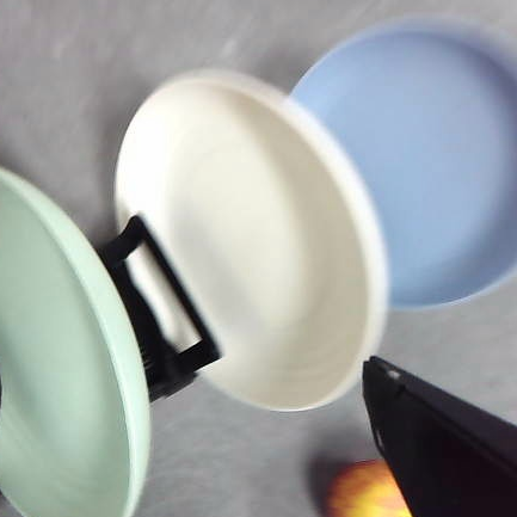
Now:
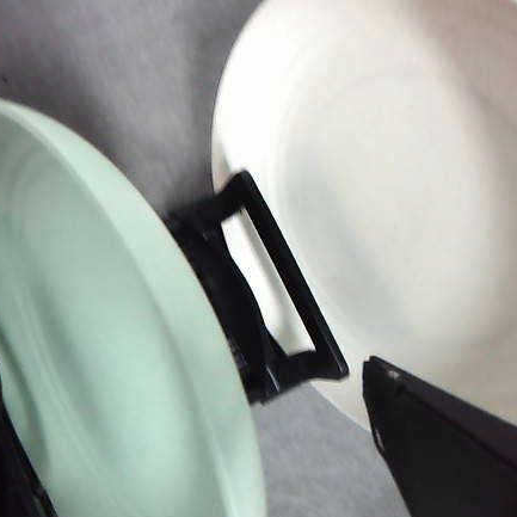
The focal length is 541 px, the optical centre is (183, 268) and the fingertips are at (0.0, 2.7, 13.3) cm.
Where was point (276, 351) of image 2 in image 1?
[173, 351]
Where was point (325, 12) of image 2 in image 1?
[185, 108]
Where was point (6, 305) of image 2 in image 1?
out of view
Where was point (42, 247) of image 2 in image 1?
out of view
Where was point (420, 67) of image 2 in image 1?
[247, 140]
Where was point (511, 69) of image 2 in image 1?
[291, 139]
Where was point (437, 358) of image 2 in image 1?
[280, 337]
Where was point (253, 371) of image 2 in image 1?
[156, 369]
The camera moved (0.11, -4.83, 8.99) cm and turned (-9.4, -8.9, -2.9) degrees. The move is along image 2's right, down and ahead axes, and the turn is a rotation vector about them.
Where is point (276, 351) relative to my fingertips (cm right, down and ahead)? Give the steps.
In image 1: (173, 351)
Lens distortion: small
Without the rotation = (173, 351) rotated by (9.4, 8.9, 2.9) degrees = (255, 263)
Parallax in y = 263 - 351 = -88 px
Pixels from centre = 263 - 268 = -5 px
Depth = (focal length * move down - pixels from centre * move ahead) / parallax = (541 * (-4.83) - (-5) * 8.99) / (-88) = (-2613.03 - (-44.95)) / (-88) = -2568.08 / (-88) = 29.2 cm
Right of the camera = (x - centre x) * depth / focal length = (276 - 183) * 29.2 / 541 = 5.0 cm
Down from the camera = (y - centre y) * depth / focal length = (351 - 268) * 29.2 / 541 = 4.5 cm
Offset = (right, down, depth) - fingertips = (5.0, 4.5, 29.2) - (0.0, 2.7, 13.3) = (5.0, 1.8, 15.9) cm
Between the fingers? no
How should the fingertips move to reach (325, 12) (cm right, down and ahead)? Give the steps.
In image 1: (185, 108)
Lens distortion: small
Without the rotation = (185, 108) rotated by (9.4, 8.9, 2.9) degrees = (284, 5)
Parallax in x = 284 - 325 = -41 px
Pixels from centre = 284 - 183 = 101 px
Depth = (focal length * move right - pixels from centre * move ahead) / parallax = (541 * 0.11 - 101 * 8.99) / (-41) = (59.51 - 907.99) / (-41) = -848.48 / (-41) = 20.7 cm
Right of the camera = (x - centre x) * depth / focal length = (325 - 183) * 20.7 / 541 = 5.4 cm
Down from the camera = (y - centre y) * depth / focal length = (12 - 268) * 20.7 / 541 = -9.8 cm
Offset = (right, down, depth) - fingertips = (5.4, -9.8, 20.7) - (0.0, 2.7, 13.3) = (5.4, -12.5, 7.4) cm
Between the fingers? no
